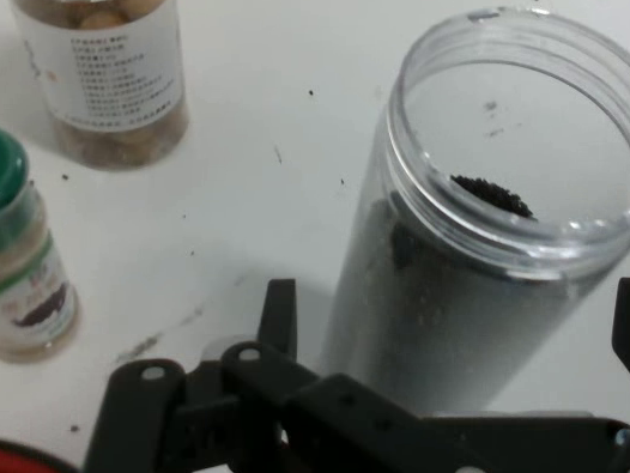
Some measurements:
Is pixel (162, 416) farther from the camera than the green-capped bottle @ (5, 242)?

no

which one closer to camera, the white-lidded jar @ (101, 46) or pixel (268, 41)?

the white-lidded jar @ (101, 46)

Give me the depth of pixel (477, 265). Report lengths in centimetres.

around 15.4 cm

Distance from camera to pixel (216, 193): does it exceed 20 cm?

yes

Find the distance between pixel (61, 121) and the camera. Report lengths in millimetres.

around 322 mm

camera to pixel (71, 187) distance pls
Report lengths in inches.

around 13.4 in

